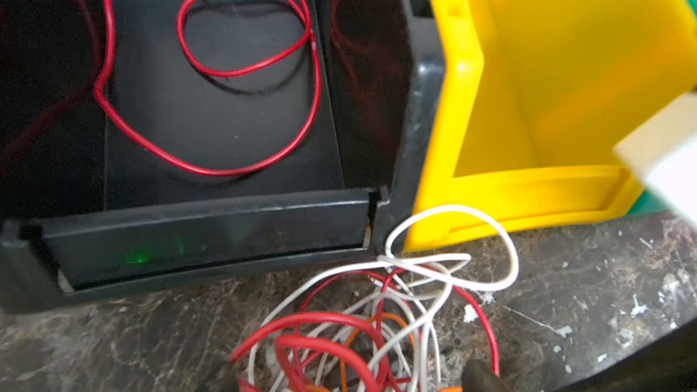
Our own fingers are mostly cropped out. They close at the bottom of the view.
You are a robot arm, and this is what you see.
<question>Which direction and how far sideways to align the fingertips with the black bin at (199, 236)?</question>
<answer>Maybe 1.8 in left.</answer>
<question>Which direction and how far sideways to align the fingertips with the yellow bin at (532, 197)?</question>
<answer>Maybe 3.0 in right.</answer>
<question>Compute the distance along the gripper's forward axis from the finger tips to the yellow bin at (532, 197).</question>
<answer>Still 2.0 in.</answer>
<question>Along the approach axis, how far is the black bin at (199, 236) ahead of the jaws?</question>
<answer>Roughly 0.6 in ahead of the tips.</answer>
